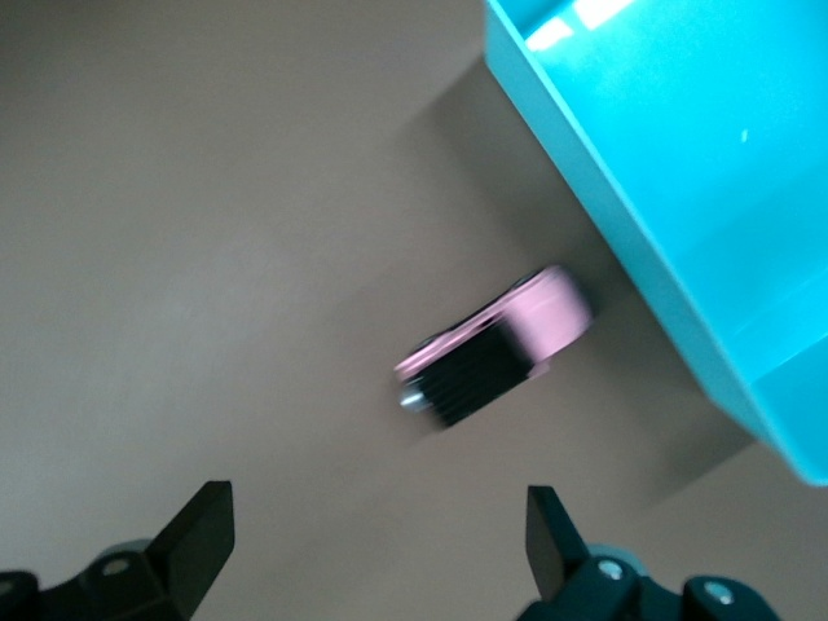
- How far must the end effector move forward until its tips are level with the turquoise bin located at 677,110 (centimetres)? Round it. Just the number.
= 19
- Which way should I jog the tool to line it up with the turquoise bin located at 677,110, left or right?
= right
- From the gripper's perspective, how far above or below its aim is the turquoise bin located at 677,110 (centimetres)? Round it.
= 17 up
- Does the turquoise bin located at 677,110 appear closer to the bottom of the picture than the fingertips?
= no
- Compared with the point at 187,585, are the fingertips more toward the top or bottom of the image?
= top
